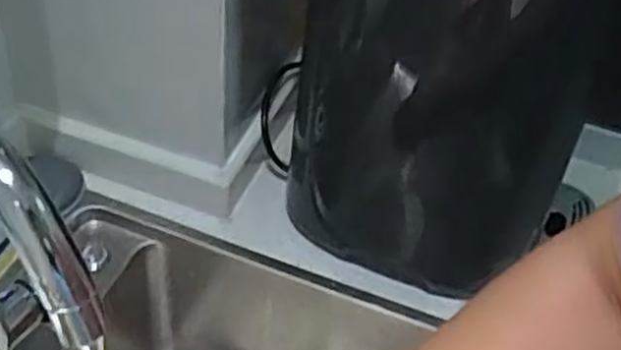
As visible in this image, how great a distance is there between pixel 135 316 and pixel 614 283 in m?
0.56

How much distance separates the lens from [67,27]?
28.16 inches

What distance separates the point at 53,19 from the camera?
711 millimetres

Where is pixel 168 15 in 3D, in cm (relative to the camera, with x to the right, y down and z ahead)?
(-13.0, -14.7, 70.9)

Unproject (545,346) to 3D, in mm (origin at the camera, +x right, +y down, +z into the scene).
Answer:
(128, 93, 432)

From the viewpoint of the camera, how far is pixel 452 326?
46.8 cm

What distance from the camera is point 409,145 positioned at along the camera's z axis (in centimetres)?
82.2

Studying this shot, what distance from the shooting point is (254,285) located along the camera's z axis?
75.3 centimetres

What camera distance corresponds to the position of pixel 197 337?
32.15 inches

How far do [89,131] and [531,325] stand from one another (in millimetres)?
474

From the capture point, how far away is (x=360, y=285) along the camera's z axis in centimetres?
70.3

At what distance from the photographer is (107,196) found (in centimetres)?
76.4

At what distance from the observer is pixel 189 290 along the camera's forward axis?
77.8 cm

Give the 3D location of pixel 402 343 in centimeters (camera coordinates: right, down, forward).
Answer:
(8.1, 14.7, 69.8)
